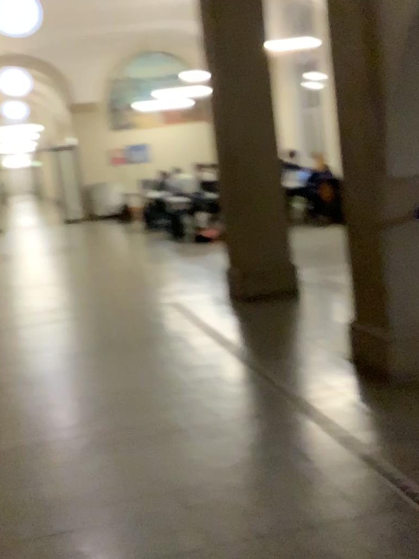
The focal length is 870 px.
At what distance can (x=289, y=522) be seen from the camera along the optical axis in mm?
3321

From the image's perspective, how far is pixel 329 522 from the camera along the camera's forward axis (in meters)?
3.28

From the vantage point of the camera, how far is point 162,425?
15.4 feet

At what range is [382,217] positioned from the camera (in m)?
4.87

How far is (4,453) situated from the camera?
14.6 feet

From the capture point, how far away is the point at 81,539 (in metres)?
3.37

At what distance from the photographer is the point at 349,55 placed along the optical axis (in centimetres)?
497
